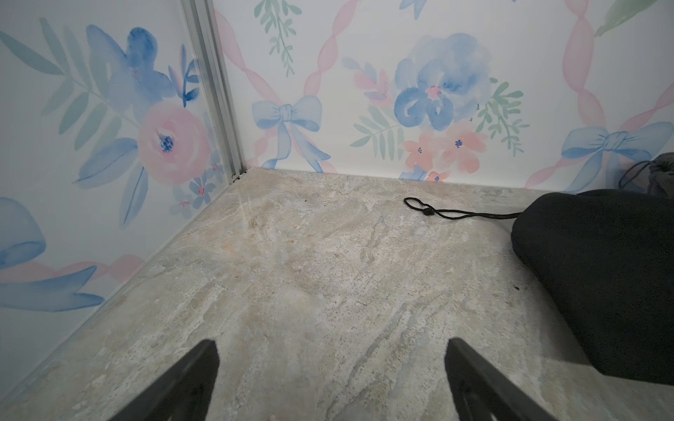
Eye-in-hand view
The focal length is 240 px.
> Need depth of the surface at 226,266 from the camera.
0.279 meters
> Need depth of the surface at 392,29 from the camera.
0.374 meters
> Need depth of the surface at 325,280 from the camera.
0.260 meters
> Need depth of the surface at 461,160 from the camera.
0.450 meters
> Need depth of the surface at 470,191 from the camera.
0.408 meters
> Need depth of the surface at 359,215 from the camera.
0.354 meters
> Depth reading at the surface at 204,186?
0.463 meters
